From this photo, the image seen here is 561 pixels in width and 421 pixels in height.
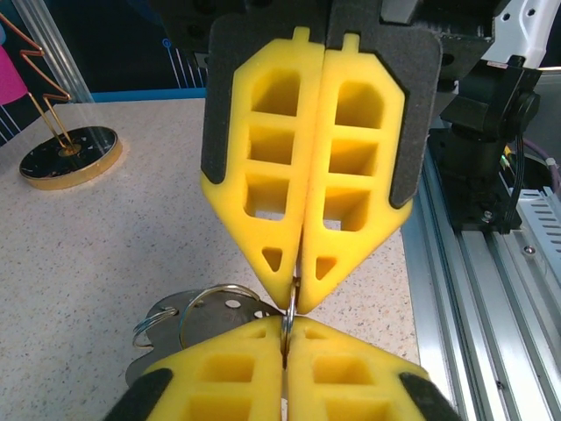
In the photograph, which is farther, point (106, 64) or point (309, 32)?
point (106, 64)

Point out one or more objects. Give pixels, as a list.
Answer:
- keyring (290,310)

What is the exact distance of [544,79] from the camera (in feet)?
1.924

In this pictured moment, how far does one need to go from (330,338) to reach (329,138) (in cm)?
4.5

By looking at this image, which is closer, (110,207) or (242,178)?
(242,178)

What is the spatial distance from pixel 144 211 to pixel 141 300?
0.143m

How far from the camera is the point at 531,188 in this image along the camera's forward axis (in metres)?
0.411

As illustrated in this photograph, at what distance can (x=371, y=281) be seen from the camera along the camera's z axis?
339mm

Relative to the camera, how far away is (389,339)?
29.5 cm

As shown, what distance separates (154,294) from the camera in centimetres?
35.7

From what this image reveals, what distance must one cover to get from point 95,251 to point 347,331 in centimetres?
30.9

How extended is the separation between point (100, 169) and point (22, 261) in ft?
0.575

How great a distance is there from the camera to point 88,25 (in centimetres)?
70.1

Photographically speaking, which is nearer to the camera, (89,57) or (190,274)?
(190,274)

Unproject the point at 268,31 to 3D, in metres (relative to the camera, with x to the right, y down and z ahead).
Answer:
(-0.003, -0.040, 0.076)

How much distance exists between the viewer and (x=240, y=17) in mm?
76

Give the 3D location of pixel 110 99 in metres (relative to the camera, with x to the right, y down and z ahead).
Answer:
(-0.392, -0.254, 0.779)

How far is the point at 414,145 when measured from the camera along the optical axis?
0.078 meters
